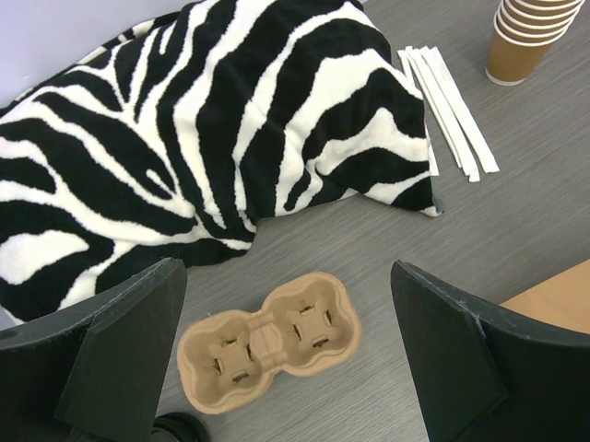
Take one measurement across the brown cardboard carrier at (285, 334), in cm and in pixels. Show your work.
Actual size: about 21.3 cm
Edges: (182, 380), (352, 306)
Size in the image = sqrt((352 - 182)^2 + (380 - 306)^2) = 185 px
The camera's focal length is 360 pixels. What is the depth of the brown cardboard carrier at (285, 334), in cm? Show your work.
Distance from the camera = focal length * actual size / size in the image = 360 * 21.3 / 185 = 41.4 cm
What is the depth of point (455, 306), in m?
0.093
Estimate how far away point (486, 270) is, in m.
0.457
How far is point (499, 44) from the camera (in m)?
0.488
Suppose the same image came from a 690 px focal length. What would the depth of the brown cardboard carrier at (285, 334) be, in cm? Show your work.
Distance from the camera = focal length * actual size / size in the image = 690 * 21.3 / 185 = 79.4 cm
